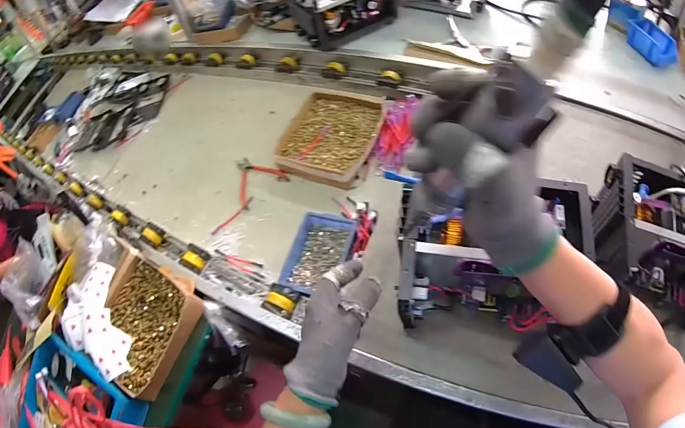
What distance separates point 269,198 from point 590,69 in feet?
2.706

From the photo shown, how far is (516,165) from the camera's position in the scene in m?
0.191

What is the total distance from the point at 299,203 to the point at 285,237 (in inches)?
3.10

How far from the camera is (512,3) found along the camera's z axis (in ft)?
2.716

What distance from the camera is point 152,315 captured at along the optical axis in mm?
561

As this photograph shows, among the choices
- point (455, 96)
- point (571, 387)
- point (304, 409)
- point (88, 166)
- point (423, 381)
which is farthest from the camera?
point (88, 166)

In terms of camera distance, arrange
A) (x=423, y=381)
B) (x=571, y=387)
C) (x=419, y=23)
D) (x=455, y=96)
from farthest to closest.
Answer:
(x=419, y=23)
(x=423, y=381)
(x=571, y=387)
(x=455, y=96)

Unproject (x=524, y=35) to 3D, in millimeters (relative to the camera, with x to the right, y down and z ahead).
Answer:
(467, -470, 784)

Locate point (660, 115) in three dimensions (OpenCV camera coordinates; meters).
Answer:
(0.716, -0.223, 0.569)

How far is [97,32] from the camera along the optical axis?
1372mm

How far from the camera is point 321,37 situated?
79.1 cm

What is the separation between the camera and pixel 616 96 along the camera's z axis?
24.66 inches

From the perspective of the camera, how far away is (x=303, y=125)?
0.805 meters

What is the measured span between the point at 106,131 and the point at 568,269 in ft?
4.267

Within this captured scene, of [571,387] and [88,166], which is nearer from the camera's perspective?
[571,387]

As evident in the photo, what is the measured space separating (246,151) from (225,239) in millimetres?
228

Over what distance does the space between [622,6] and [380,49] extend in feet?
2.372

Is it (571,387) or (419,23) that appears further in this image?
(419,23)

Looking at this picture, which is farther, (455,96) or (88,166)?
(88,166)

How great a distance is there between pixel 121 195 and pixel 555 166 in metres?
1.044

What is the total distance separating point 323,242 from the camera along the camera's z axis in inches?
26.26

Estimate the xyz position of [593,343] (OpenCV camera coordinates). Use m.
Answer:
(0.192, 0.103, 0.222)

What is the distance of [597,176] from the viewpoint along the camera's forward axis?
0.528 meters
